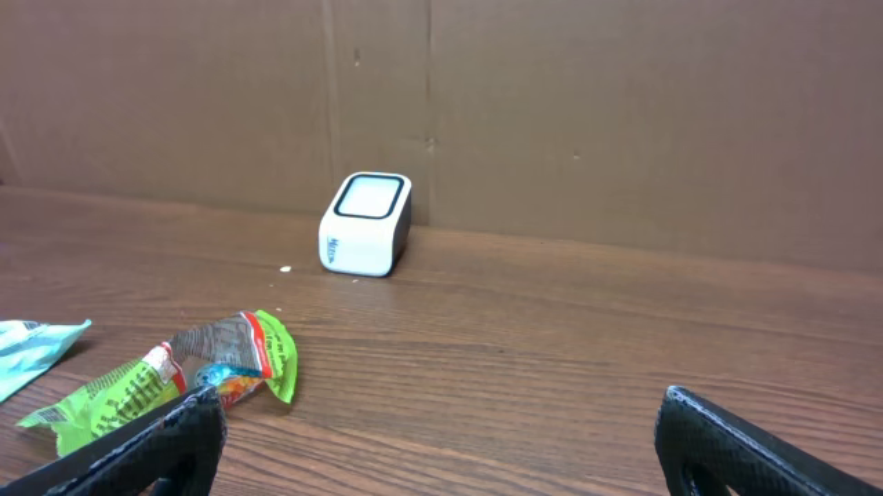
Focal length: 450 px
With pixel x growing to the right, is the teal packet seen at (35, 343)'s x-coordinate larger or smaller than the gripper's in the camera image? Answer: smaller
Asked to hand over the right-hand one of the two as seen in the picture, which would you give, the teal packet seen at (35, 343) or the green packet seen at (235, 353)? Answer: the green packet
